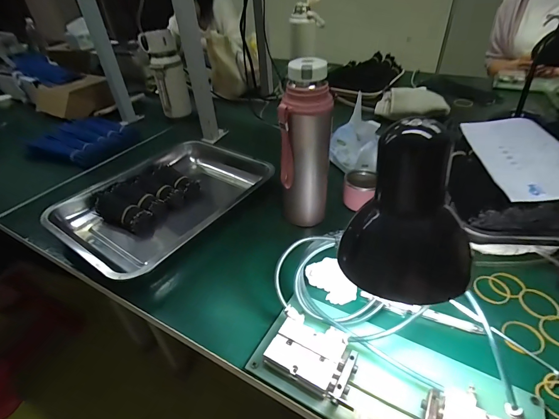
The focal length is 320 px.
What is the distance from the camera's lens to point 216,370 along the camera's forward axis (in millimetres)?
870

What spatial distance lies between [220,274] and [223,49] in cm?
73.8

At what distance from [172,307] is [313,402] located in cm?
26.9

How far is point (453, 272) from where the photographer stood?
254 millimetres

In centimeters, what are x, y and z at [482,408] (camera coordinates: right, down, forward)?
(19.0, 18.6, 30.0)

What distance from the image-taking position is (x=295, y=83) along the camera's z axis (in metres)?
0.436

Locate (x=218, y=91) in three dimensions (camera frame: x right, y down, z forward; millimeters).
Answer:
(-210, -403, 1094)

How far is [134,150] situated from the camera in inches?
32.49

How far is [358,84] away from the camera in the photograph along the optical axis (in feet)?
3.970

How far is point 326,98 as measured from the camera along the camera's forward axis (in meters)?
0.443

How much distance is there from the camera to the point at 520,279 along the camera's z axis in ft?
1.459

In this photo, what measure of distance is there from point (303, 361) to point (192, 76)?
2.130ft

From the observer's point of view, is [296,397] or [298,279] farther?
[298,279]

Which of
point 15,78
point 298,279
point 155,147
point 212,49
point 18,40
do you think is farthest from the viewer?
point 18,40

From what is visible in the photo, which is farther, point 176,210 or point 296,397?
point 176,210

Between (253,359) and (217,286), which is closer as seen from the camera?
(253,359)

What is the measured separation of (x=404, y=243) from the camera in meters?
0.257

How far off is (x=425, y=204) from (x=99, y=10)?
0.998 meters

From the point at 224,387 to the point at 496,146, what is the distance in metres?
0.840

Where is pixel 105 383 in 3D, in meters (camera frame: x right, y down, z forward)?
(-0.634, 0.634, 1.163)

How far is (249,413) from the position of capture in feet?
2.808

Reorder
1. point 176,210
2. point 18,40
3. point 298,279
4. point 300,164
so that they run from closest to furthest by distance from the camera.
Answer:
1. point 298,279
2. point 300,164
3. point 176,210
4. point 18,40

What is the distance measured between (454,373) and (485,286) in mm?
159
